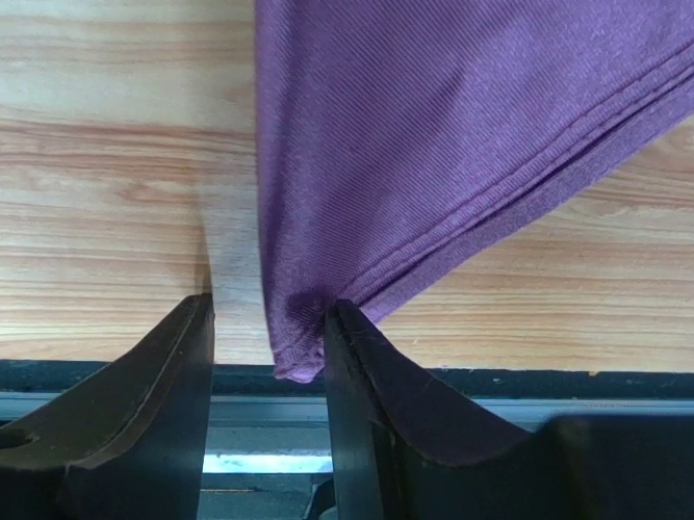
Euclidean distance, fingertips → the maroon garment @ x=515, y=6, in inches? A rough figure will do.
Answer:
That's about 3 inches.
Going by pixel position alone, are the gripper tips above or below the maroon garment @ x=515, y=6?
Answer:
The gripper tips appear below the maroon garment @ x=515, y=6 in the picture.
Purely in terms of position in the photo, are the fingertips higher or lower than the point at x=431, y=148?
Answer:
In the photo, the fingertips appear lower than the point at x=431, y=148.
